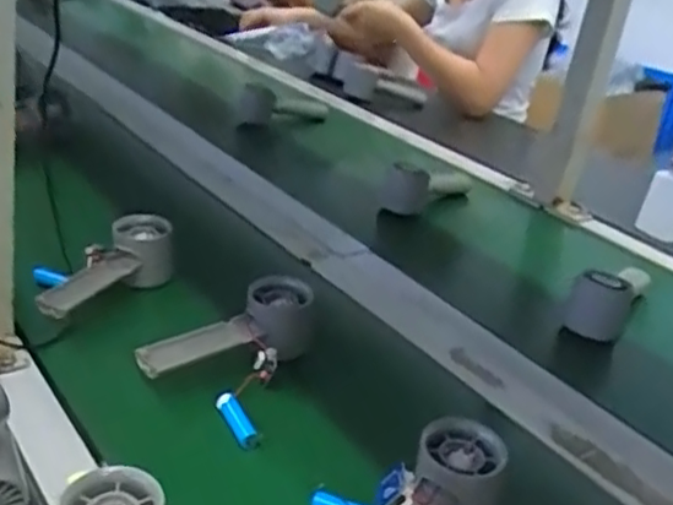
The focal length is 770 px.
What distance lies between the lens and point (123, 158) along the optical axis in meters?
1.001

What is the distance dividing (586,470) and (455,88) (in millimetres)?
946

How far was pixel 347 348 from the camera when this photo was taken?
0.672m

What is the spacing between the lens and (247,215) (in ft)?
2.888

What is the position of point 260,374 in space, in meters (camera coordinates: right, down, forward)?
(-0.061, 0.098, 0.619)

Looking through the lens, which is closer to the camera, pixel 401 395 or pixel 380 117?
pixel 401 395

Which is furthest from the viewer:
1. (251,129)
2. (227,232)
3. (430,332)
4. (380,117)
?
(380,117)

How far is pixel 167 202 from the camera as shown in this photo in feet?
3.297

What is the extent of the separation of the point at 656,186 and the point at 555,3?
1.681 ft

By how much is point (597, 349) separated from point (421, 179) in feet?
0.962

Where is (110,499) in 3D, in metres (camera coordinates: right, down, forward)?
(-0.129, 0.142, 0.438)

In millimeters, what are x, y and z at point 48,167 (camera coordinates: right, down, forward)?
(-344, -102, 908)

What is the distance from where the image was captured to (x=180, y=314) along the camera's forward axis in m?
0.641

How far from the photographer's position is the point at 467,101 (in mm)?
1419

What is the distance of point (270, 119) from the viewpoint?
3.911 feet

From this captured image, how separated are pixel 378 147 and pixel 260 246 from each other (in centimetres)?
52.4

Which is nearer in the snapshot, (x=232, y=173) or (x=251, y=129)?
(x=232, y=173)

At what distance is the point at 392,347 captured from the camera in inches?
26.78

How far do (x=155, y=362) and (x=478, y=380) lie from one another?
0.895 feet

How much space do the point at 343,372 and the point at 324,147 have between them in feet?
2.145

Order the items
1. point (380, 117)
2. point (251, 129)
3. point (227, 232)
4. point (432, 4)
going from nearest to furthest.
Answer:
point (227, 232)
point (251, 129)
point (380, 117)
point (432, 4)

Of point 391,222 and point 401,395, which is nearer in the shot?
point 401,395

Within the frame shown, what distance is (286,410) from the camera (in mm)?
650
